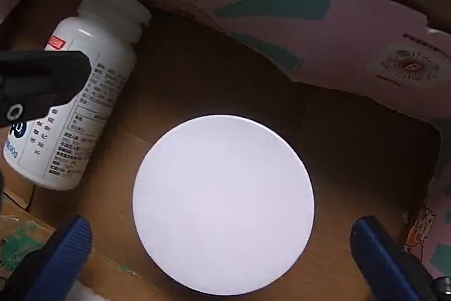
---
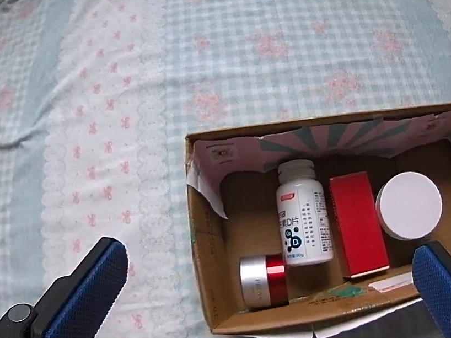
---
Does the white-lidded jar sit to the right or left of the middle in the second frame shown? right
